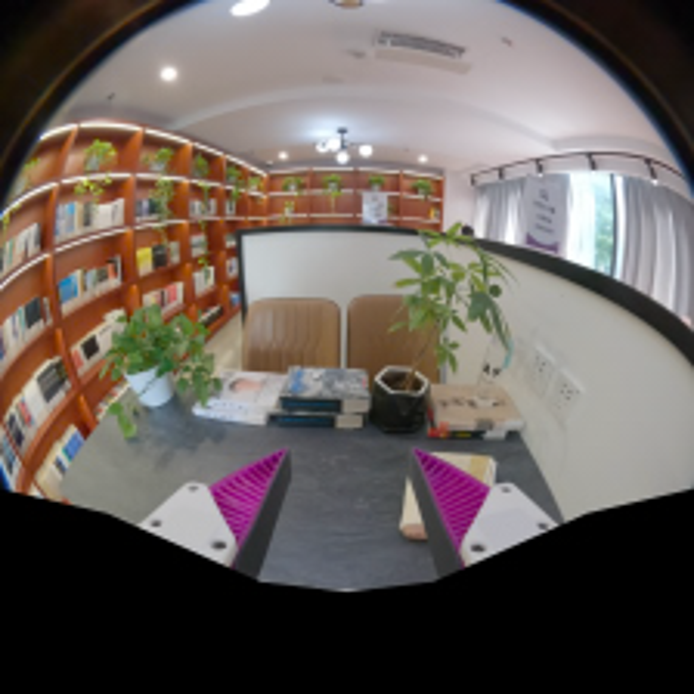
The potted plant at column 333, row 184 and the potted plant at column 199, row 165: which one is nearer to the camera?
potted plant at column 199, row 165
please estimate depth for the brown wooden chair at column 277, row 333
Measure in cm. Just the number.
111.4
